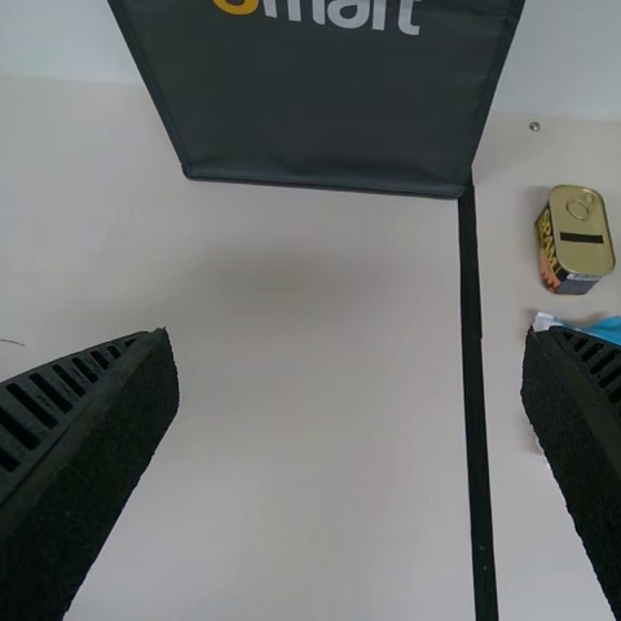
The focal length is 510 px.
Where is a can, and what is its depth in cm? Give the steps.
Location: (576, 258)
Endpoints: (569, 186), (580, 294)
Size in the image = √((580 - 569)² + (294 - 186)²) = 109 px
True size ≈ 10.7 cm
Distance from the camera = focal length × true size / size in the image = 510 × 10.7 / 109 = 50.1 cm
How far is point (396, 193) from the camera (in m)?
0.531
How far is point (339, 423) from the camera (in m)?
0.430
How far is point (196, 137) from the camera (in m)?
0.480
